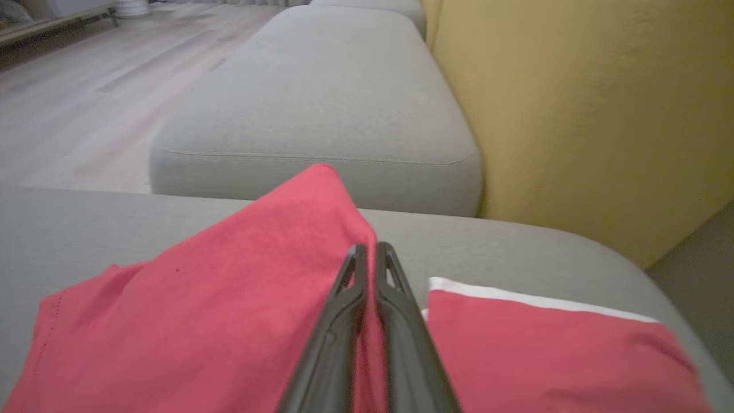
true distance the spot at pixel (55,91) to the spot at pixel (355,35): 1584 millimeters.
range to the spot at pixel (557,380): 145 millimeters.
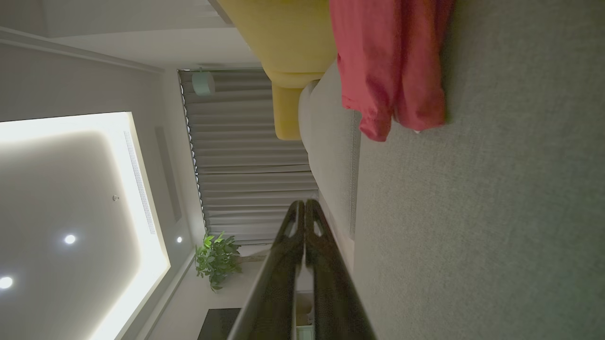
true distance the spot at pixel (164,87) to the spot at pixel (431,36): 4094 millimeters.
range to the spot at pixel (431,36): 140 millimeters.
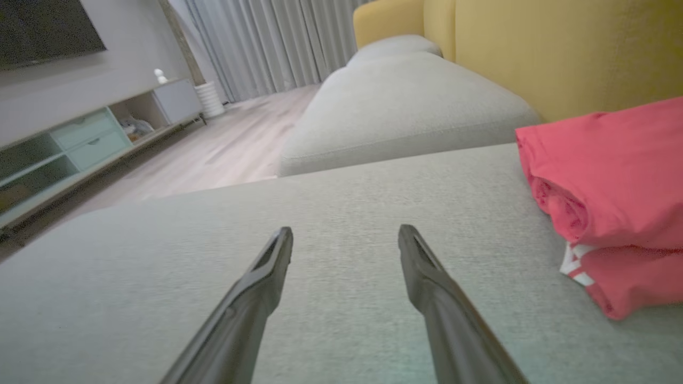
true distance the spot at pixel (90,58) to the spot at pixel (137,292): 2922 millimeters.
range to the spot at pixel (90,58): 2030 millimeters.
